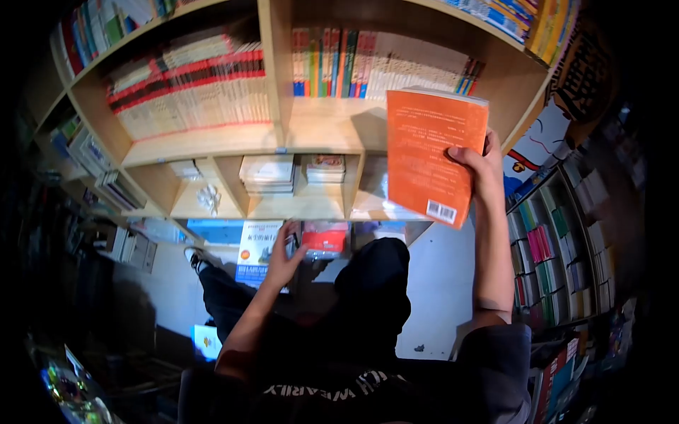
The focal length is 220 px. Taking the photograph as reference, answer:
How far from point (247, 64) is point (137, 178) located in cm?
71.1

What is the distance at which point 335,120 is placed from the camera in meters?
0.545

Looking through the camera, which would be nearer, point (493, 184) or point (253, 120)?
point (493, 184)

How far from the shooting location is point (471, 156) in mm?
246

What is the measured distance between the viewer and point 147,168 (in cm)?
65.3

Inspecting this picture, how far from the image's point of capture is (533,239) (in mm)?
853

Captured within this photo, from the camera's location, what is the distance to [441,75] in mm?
503

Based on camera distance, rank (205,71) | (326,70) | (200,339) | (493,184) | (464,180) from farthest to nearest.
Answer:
(200,339), (326,70), (205,71), (464,180), (493,184)

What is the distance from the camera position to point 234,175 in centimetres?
68.0

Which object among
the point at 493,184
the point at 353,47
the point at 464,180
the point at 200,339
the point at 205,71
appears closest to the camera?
the point at 493,184

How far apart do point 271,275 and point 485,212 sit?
1.456ft

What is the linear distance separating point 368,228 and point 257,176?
648 mm

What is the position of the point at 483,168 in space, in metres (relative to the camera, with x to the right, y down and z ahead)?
(0.214, -0.064, 0.245)

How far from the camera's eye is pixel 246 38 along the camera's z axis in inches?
14.31

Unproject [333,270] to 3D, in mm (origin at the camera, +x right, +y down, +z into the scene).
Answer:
(19, 311, 1193)

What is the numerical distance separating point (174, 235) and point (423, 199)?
4.161 ft

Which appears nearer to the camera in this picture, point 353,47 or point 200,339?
point 353,47

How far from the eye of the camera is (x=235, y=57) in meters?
0.346

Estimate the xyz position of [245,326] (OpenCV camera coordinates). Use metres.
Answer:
(-0.181, 0.238, 0.394)

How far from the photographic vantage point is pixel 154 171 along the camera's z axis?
0.692 meters

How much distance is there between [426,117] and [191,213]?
0.928m

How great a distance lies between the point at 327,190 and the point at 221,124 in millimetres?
495
